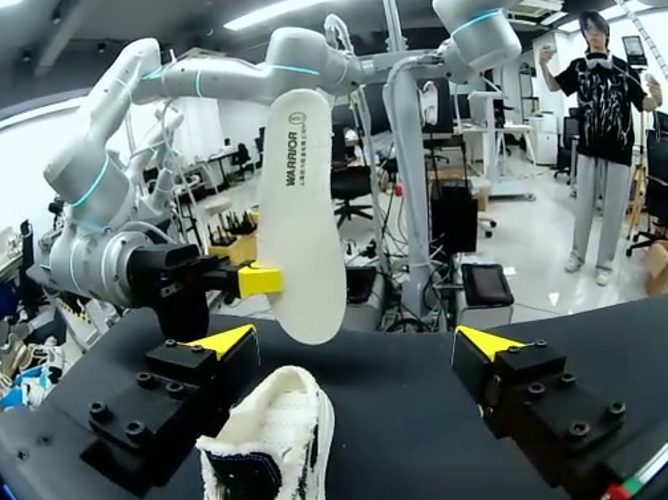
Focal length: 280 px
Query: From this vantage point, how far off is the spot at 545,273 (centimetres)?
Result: Close to 148.2 centimetres.
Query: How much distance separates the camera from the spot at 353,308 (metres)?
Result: The camera is 1.128 metres from the spot at 353,308.
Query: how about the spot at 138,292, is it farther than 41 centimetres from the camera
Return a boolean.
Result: false
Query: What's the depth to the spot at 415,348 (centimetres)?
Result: It's roughly 33.1 centimetres from the lens.
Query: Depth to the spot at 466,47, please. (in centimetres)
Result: Depth: 38.2 centimetres.
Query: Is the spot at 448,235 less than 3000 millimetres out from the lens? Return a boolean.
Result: true
